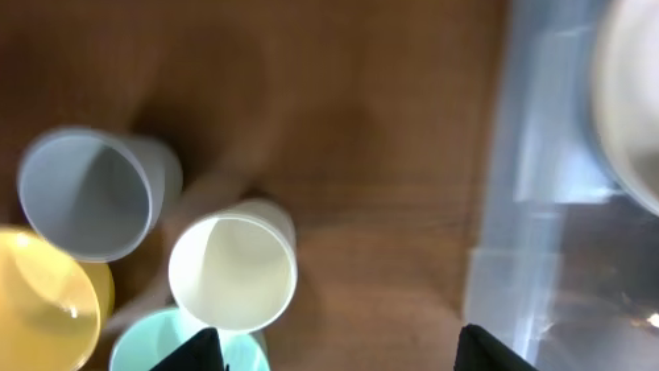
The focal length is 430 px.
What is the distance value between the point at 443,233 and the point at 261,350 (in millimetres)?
168

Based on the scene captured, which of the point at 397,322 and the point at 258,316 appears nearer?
the point at 258,316

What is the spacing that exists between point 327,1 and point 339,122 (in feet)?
0.28

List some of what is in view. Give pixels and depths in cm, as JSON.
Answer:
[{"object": "outer bowl", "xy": [12, 305], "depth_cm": 35.2}, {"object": "outer cup", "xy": [90, 190], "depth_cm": 29.8}]

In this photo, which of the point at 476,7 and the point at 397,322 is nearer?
the point at 476,7

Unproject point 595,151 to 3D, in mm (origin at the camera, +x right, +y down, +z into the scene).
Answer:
(202, -26, 317)

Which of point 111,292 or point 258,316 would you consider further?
point 111,292

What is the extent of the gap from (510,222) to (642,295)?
0.427ft

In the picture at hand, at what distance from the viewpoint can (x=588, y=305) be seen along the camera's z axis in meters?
0.34

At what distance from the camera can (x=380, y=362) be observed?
0.36 metres

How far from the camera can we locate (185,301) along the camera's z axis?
0.874 feet

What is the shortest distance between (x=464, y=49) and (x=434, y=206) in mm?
118

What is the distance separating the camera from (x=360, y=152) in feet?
1.07

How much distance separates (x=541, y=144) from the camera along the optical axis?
1.046 ft

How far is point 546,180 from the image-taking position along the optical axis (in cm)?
32.3

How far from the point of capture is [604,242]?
330mm

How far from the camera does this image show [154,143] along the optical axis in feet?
1.05

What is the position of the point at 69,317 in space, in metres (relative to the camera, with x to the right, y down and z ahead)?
(-0.217, 0.110, 0.360)
